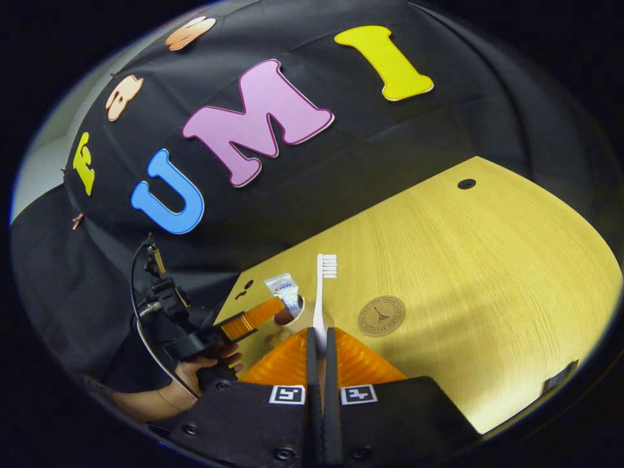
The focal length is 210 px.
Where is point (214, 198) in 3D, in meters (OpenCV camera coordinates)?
(-0.324, -0.135, 0.628)

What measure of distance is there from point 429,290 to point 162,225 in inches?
35.25

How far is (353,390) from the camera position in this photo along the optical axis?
0.062 meters

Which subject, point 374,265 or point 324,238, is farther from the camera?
point 324,238

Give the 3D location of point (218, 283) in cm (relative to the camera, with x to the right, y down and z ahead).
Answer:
(-44.7, 26.2, 89.2)

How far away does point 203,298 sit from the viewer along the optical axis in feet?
3.086

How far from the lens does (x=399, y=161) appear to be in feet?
1.763

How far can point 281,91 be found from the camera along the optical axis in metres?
0.413

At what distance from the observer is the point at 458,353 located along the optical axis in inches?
6.89

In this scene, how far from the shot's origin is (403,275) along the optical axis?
0.361 m

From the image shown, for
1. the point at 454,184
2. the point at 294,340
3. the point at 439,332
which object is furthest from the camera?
the point at 454,184

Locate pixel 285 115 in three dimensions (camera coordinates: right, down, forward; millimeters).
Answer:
(-70, -352, 459)

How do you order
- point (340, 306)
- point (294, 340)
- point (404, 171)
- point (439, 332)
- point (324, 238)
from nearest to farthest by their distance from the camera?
point (294, 340)
point (439, 332)
point (340, 306)
point (404, 171)
point (324, 238)

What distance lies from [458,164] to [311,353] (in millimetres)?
708

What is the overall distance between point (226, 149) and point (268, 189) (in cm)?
19.2

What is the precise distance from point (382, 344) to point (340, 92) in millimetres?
624

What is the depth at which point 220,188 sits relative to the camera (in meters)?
0.604

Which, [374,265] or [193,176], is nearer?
[374,265]

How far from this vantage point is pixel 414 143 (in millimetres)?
492

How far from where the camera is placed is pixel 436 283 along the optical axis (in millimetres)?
294

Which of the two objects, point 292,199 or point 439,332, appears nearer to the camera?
point 439,332

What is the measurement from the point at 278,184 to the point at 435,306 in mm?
536

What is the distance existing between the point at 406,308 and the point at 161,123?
83.7cm
